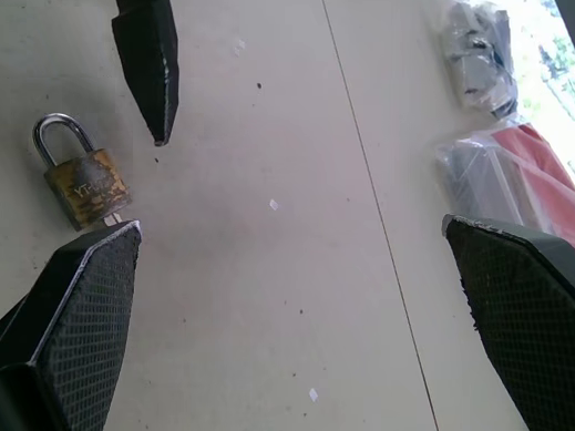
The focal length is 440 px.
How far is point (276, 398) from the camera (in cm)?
19.9
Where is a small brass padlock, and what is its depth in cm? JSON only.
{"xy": [88, 185], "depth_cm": 15.7}
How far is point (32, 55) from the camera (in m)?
0.169
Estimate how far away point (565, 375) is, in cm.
6.4
